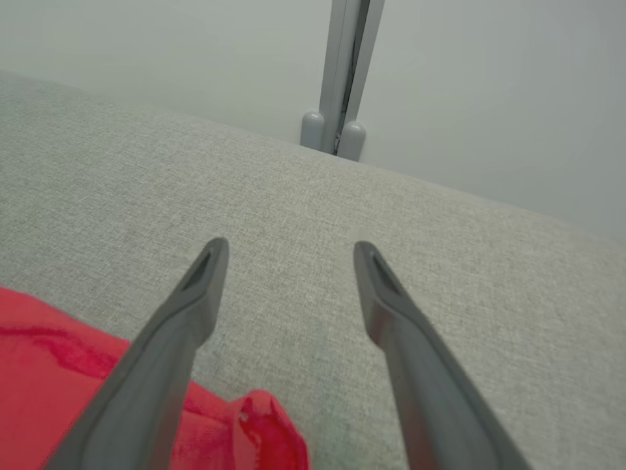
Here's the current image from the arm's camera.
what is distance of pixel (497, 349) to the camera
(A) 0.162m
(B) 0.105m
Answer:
(A)
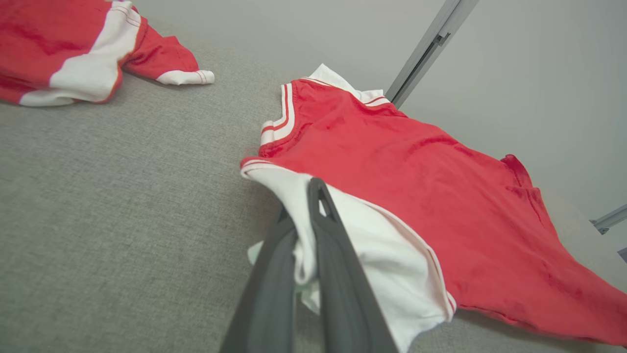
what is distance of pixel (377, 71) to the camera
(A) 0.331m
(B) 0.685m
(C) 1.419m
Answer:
(B)
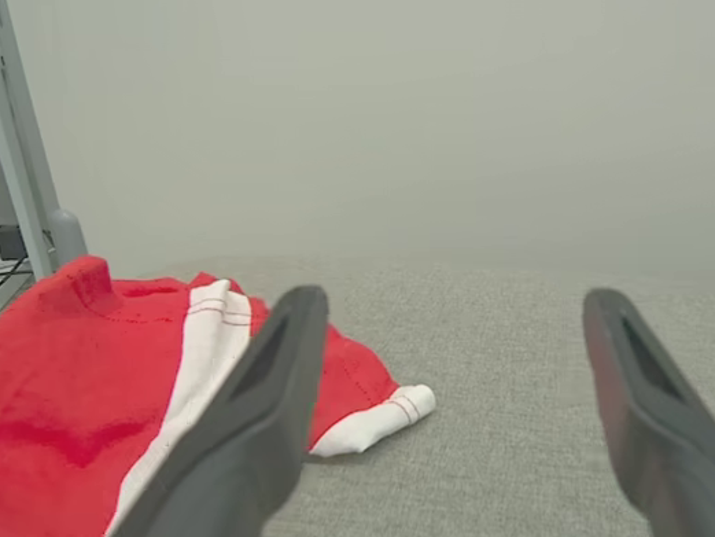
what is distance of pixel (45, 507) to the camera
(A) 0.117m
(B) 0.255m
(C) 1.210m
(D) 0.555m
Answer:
(B)
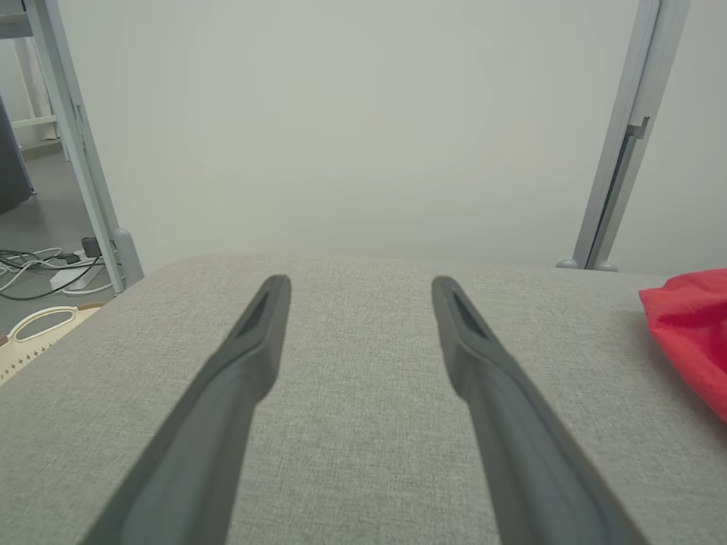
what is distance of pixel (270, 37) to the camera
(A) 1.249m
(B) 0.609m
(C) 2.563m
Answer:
(B)
